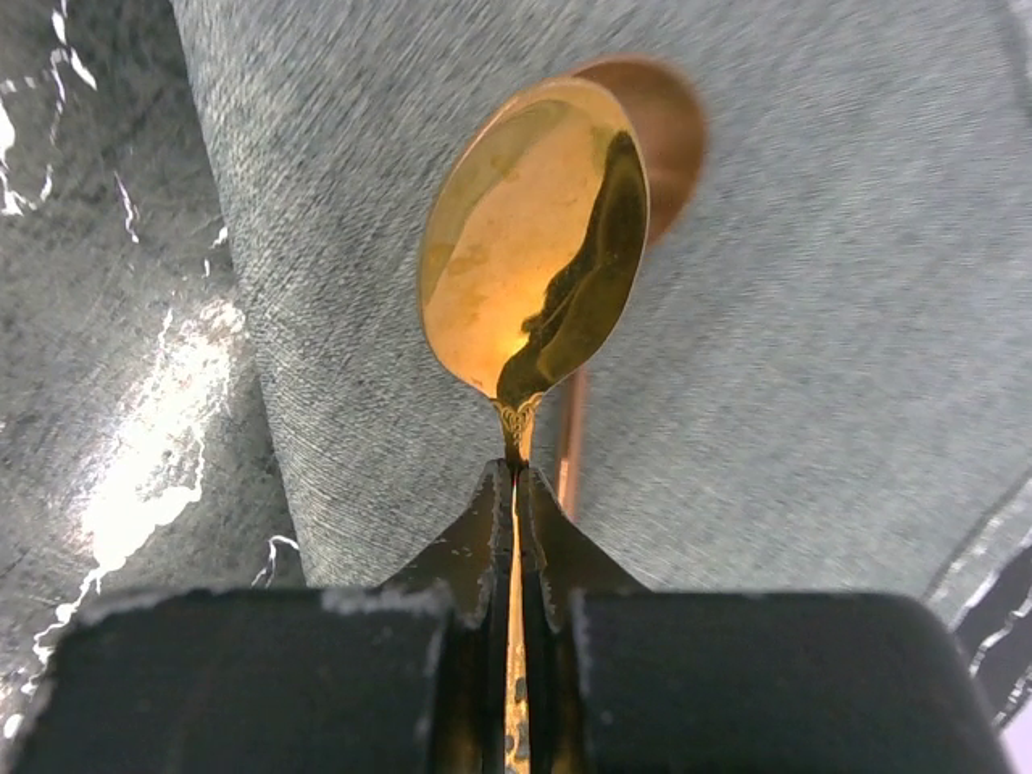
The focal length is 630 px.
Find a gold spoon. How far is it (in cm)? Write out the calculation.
Pixel: (539, 216)
Edges: (454, 373), (621, 107)
Size in pixels = √((621 - 454)² + (373 - 107)²) = 314 px
Actual size ≈ 5.7 cm
Distance = focal length · actual size / size in pixels = 630 · 5.7 / 314 = 11.4 cm
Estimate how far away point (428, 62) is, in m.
0.13
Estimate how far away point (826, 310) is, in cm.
18.5
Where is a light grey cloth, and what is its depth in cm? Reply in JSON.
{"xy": [811, 407], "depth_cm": 19.6}
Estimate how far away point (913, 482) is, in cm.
22.4
